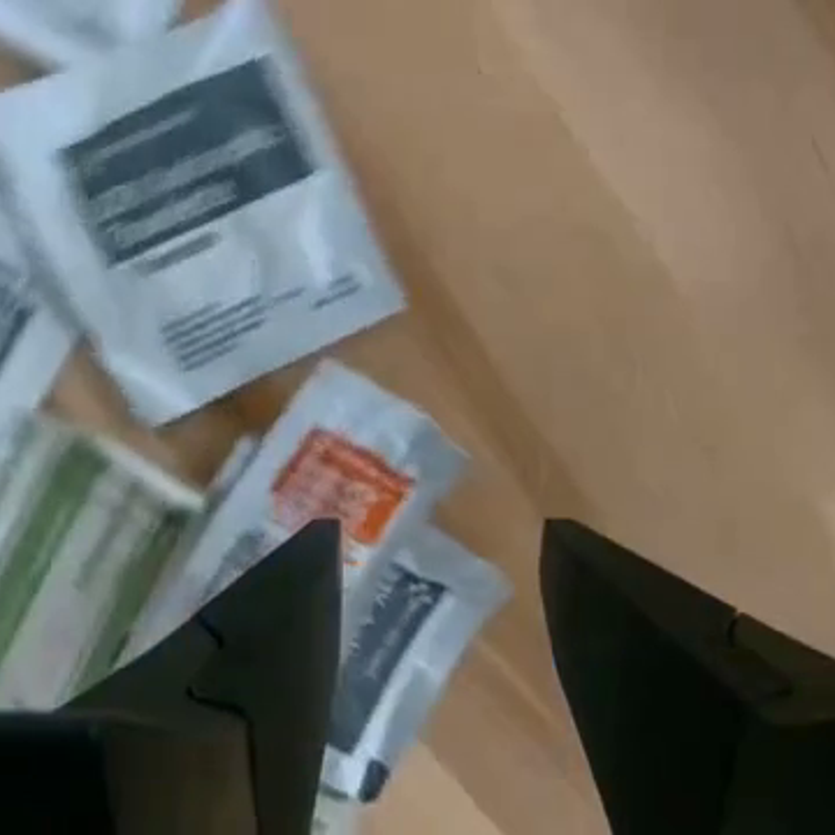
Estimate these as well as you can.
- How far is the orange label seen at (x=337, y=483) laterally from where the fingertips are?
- 0.7 inches to the left.
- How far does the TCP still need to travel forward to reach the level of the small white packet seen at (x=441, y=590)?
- 0.8 inches.
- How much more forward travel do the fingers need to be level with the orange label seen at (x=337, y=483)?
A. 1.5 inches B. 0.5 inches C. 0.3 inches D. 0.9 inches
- D
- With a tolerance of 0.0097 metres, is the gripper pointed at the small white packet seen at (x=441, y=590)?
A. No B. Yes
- A
